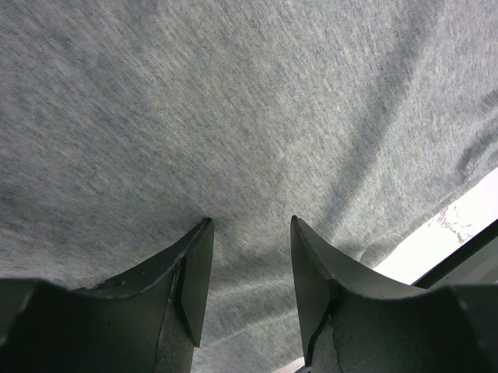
<question>In 3D, how far are the fingertips from the grey cloth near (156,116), in centimeters?</question>
<answer>about 6.7 cm</answer>
